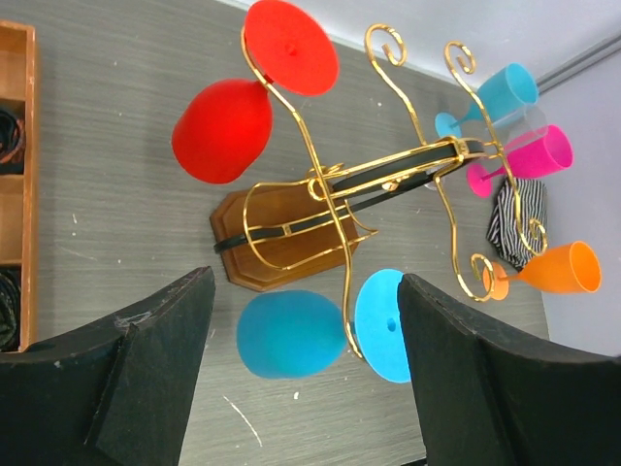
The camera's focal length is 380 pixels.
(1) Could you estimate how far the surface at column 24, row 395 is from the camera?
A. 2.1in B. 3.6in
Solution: A
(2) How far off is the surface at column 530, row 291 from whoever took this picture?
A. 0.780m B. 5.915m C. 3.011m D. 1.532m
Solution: A
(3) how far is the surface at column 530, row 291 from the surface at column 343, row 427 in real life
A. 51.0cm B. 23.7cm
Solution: A
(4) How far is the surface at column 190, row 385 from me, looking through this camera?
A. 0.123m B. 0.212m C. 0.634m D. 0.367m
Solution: A
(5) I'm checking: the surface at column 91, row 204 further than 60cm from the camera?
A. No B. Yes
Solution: A
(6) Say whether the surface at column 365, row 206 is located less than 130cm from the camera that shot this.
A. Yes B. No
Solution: A
